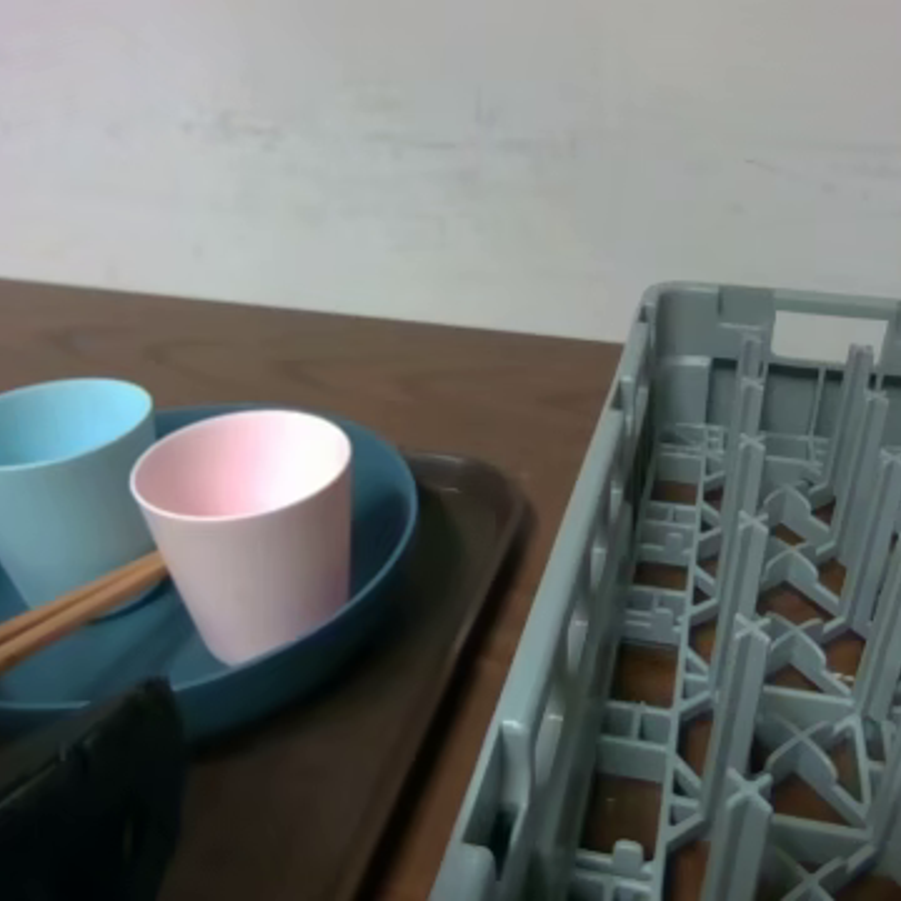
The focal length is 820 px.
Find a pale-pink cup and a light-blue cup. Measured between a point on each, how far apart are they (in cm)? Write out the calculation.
Pale-pink cup: pixel (244, 479), depth ~ 32.4 cm
Light-blue cup: pixel (51, 514), depth ~ 29.6 cm
Gap across the image ~ 6.2 cm
Depth gap = 32.4 - 29.6 = 2.8 cm
Total distance = sqrt(gap across the image**2 + depth gap**2) = sqrt(6.2**2 + 2.8**2) = 6.8 cm
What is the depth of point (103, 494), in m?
0.302
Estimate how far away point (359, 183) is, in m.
0.615
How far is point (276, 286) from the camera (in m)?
0.671
